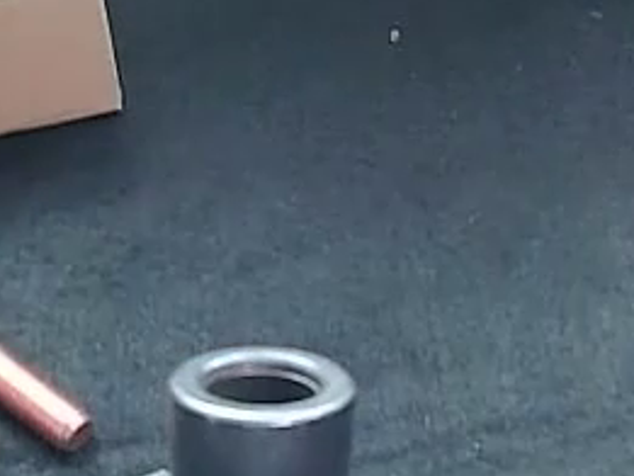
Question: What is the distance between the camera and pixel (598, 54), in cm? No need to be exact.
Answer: 31 cm or so.

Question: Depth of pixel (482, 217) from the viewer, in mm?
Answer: Depth: 268 mm.

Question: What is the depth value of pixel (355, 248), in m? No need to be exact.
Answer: I'd say 0.26 m.

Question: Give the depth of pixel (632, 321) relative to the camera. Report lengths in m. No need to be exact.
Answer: I'd say 0.25 m.

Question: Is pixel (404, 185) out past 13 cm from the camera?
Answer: yes

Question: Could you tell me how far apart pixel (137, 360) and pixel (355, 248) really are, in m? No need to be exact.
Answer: Close to 0.06 m.

